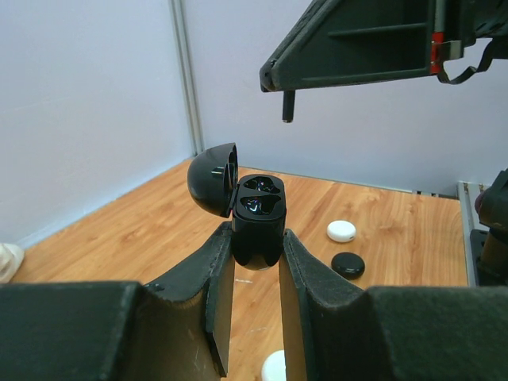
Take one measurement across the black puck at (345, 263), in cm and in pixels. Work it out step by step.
True size ≈ 4.6 cm
Edges: (335, 256), (362, 274)
Apparent size = √((362 − 335)² + (274 − 256)²) = 32 px
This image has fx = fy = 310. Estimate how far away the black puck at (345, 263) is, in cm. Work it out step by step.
Depth = focal length × true size ÷ apparent size = 310 × 4.6 ÷ 32 = 44.6 cm
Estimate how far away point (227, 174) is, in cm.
11.5
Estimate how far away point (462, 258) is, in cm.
47.7
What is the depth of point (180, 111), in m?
0.92
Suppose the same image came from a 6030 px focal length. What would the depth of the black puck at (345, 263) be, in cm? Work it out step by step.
Depth = focal length × true size ÷ apparent size = 6030 × 4.6 ÷ 32 = 866.8 cm
